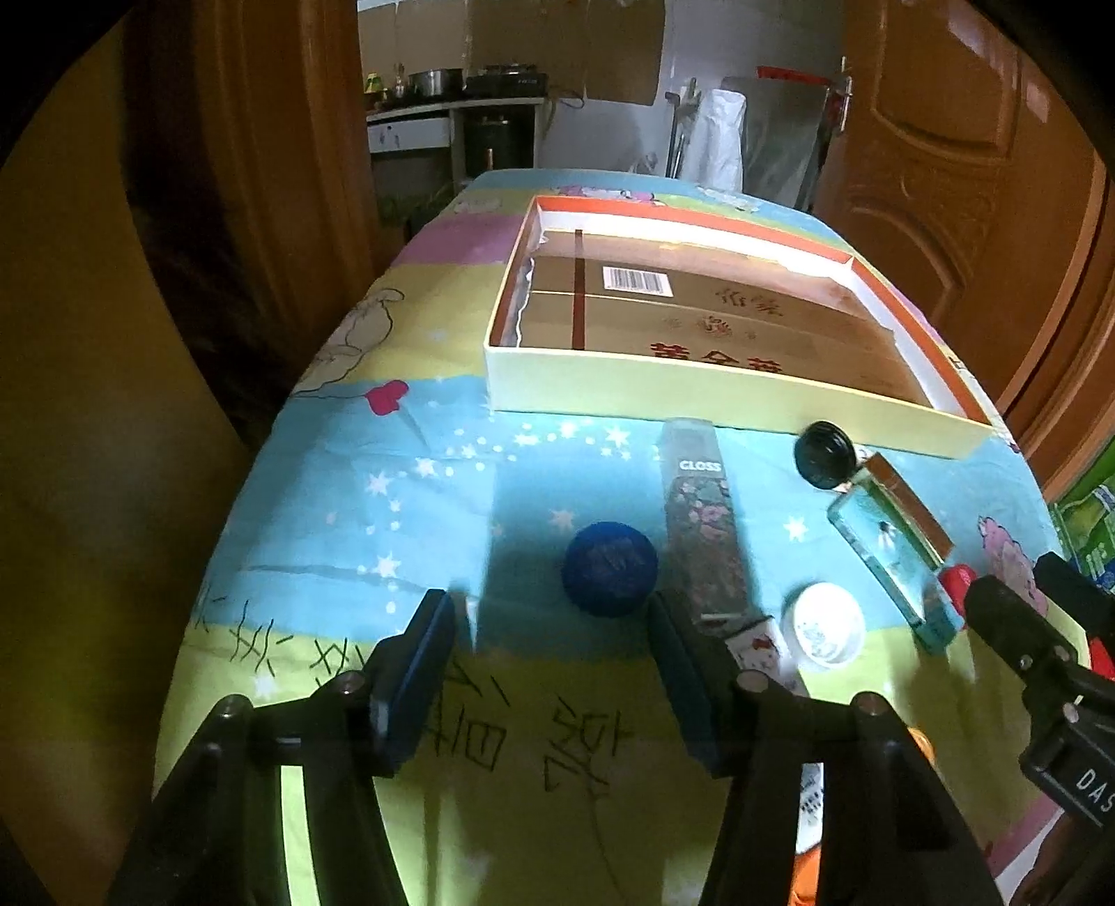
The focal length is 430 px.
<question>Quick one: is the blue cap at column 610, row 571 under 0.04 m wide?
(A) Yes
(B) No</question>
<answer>A</answer>
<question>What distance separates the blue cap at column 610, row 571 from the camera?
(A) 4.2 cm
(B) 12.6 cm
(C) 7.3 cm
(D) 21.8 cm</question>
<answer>B</answer>
